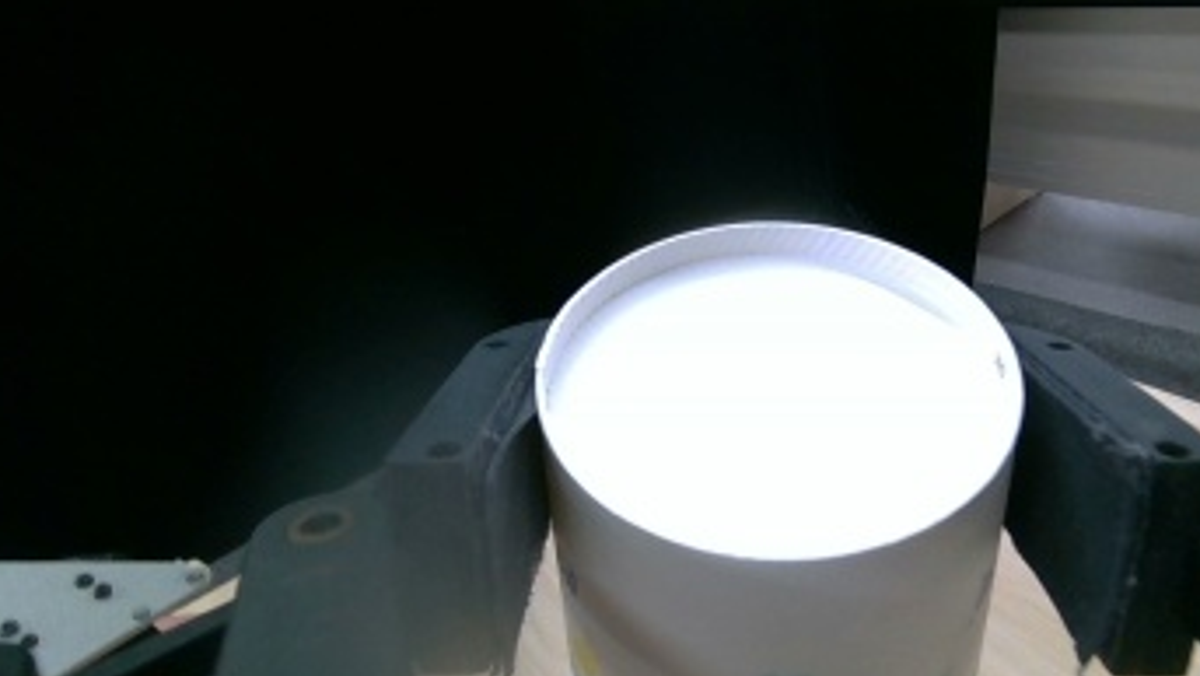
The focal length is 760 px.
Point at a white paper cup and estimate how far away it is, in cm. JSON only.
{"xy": [781, 380], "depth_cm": 8.7}
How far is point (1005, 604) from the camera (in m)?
0.346
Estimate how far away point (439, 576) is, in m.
0.071
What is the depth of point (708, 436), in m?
0.082
